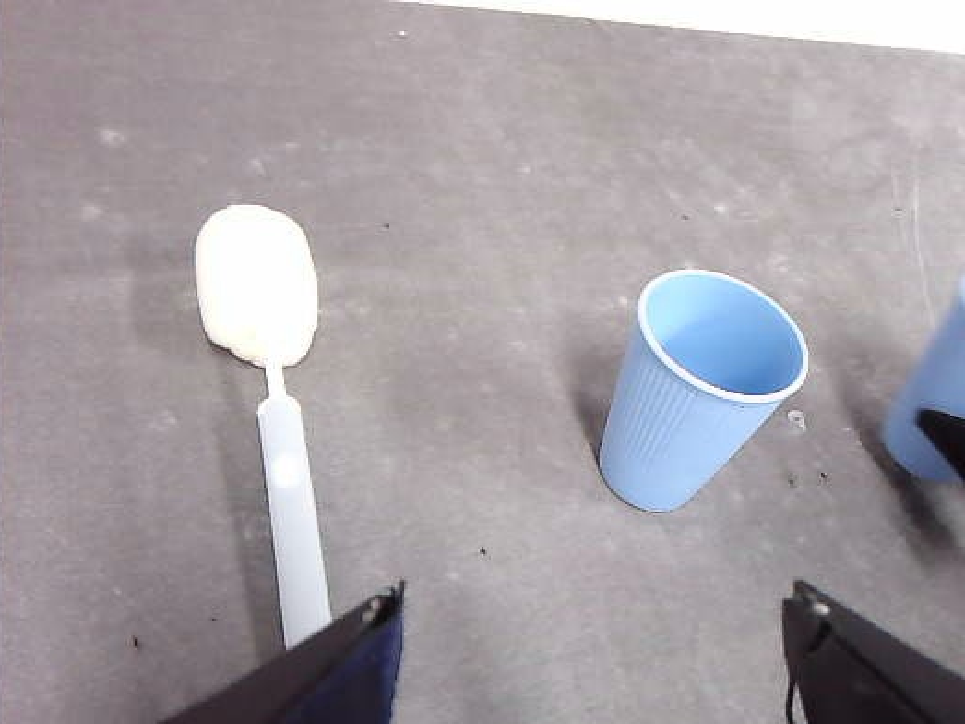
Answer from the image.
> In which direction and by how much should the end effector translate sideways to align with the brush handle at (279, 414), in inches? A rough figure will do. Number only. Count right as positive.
-6
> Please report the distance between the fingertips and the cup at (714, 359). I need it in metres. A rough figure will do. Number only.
0.32
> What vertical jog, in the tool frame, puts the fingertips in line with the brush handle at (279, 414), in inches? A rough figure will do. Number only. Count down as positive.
2
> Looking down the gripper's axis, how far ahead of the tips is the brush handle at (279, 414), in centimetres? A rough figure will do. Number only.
26
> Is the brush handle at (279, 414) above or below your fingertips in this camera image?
above
